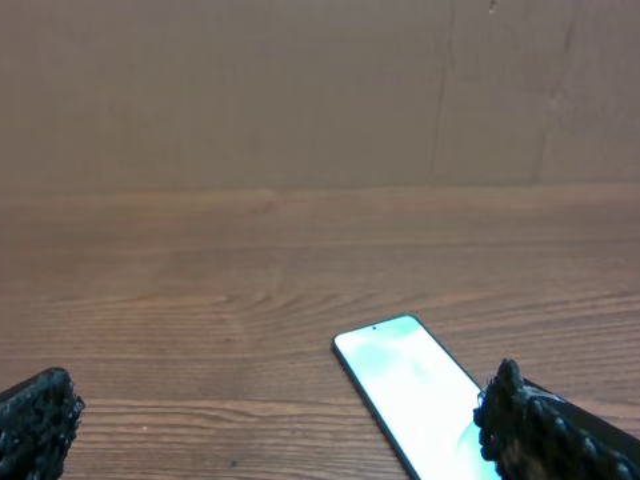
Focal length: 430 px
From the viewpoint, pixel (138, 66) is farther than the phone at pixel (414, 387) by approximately 9 inches.
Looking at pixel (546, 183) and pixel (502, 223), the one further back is pixel (546, 183).
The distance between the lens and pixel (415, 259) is 18 inches.
